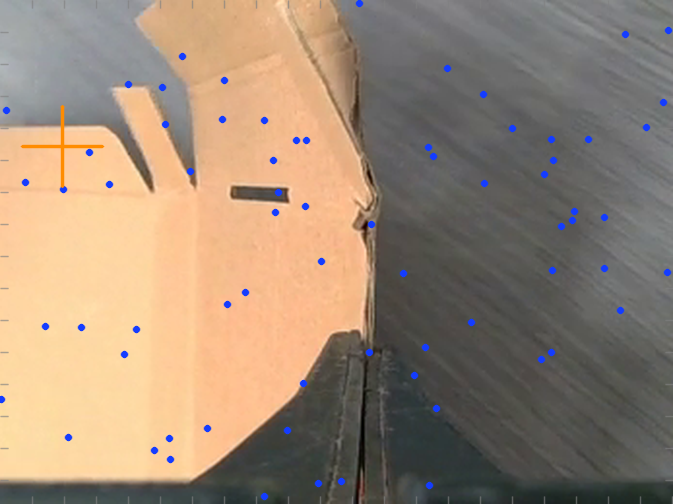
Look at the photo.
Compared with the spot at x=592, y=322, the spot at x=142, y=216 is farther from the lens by 7.8 centimetres.
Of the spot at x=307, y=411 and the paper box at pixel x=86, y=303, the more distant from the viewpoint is the paper box at pixel x=86, y=303.
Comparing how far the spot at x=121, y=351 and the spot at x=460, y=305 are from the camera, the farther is the spot at x=121, y=351.
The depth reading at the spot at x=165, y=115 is 32.6 centimetres.
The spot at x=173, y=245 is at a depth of 30.7 centimetres.
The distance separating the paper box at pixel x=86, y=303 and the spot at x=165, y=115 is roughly 8.6 centimetres.
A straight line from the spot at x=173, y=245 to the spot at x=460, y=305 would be 11.9 centimetres long.
